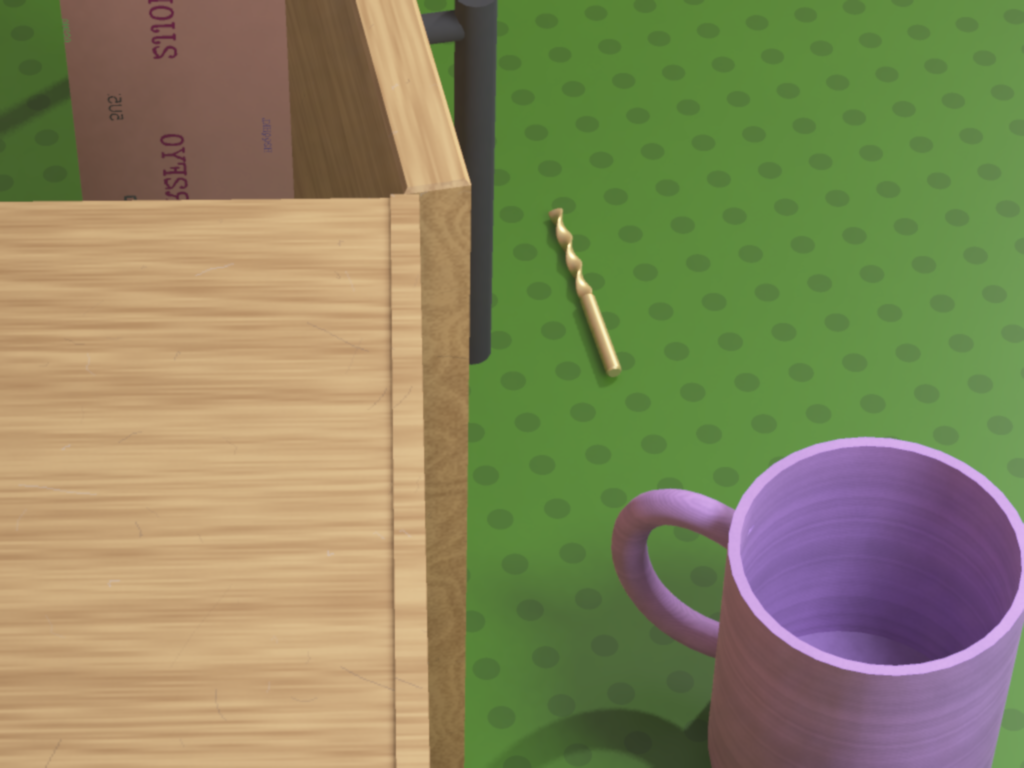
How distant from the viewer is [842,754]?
32.92 inches

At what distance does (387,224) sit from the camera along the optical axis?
2.135 ft

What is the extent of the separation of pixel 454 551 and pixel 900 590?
0.20 m

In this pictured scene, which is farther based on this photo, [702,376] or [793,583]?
[702,376]

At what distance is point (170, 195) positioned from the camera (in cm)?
97.3

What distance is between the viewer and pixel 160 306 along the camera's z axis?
2.082 feet

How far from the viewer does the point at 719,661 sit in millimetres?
863

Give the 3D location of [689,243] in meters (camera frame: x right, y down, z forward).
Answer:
(0.057, -0.045, 1.028)

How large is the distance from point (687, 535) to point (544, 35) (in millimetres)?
221

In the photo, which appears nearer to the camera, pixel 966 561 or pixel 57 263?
pixel 57 263

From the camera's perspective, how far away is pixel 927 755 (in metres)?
0.84

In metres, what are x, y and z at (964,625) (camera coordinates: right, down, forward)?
(0.125, 0.067, 0.891)

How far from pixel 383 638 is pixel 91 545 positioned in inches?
2.29

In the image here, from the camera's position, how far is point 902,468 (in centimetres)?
86.4

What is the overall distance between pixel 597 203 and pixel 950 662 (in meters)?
0.27

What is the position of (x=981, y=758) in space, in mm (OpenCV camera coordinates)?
(126, 100, 861)

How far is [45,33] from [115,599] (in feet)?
1.75

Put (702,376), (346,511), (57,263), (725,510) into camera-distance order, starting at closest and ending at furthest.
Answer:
(346,511)
(57,263)
(725,510)
(702,376)

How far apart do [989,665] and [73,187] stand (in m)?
0.37

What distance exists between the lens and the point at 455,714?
796 mm

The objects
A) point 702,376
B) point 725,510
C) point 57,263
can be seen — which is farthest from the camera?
point 702,376

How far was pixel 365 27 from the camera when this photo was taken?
2.264 ft
